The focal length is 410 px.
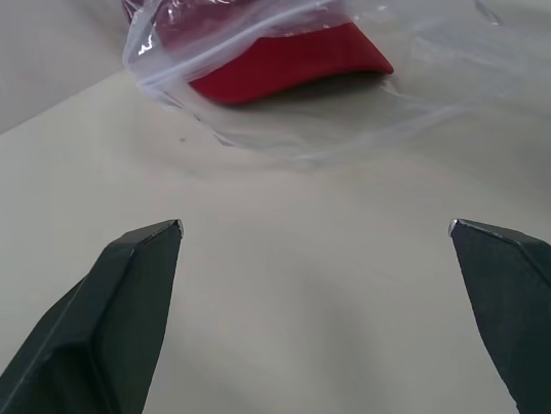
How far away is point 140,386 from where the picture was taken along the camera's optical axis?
7.5 centimetres

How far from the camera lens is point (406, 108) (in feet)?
0.87

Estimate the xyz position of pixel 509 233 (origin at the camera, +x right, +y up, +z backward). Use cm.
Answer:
(4.9, -0.6, -8.3)

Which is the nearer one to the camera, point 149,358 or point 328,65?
point 149,358

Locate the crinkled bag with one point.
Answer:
(422,73)

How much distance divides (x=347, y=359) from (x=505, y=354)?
7.8cm

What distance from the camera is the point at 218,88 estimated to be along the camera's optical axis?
0.27 meters

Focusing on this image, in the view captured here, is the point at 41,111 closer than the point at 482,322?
No

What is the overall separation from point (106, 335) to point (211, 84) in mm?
229

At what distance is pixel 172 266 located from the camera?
3.73 inches

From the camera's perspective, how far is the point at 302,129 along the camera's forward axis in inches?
10.14

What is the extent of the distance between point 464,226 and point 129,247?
76mm

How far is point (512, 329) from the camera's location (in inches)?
2.93

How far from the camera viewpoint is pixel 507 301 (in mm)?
77

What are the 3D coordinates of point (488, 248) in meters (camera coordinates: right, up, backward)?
(0.046, -0.009, -0.085)

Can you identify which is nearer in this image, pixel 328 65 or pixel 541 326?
pixel 541 326

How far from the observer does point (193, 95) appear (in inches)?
10.83

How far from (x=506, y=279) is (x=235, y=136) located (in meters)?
0.20
